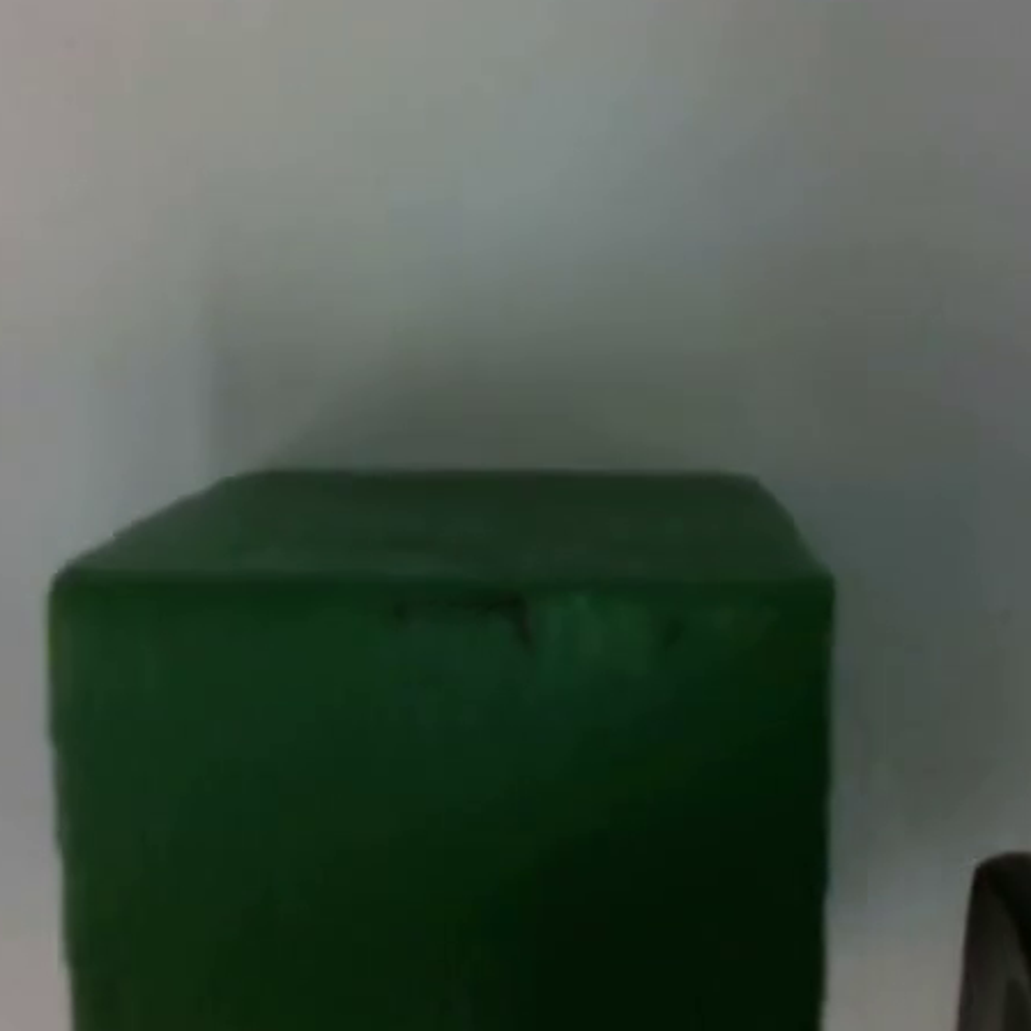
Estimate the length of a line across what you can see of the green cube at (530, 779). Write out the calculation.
True span ≈ 4.9 cm
Opposite edges: (56, 779), (829, 779)
Span in the image = 829 − 56 = 773 px
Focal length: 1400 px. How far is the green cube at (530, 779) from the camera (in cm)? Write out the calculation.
Distance = focal length × true span / span in the image = 1400 × 4.9 / 773 = 8.9 cm
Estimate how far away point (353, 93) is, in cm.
13.1
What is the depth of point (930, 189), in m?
0.129
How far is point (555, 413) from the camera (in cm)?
13.5
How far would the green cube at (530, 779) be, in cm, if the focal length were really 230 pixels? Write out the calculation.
Distance = focal length × true span / span in the image = 230 × 4.9 / 773 = 1.5 cm
